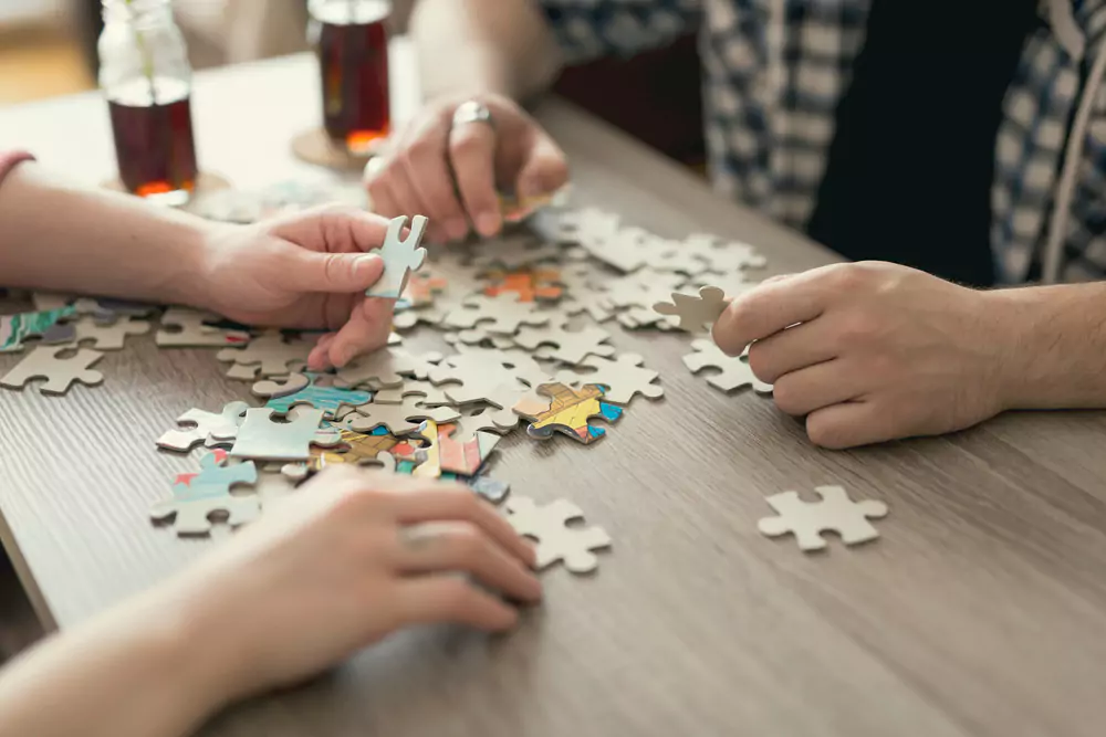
[request] What is the true length of the wooden coaster at pixel x=200, y=183, not its size in pixels? Tell me briefly.
[reply] Somewhere around 3.5 inches.
[request] Give me the depth of the wooden coaster at pixel x=200, y=183. Tell me briefly.
[reply] Around 45.9 inches.
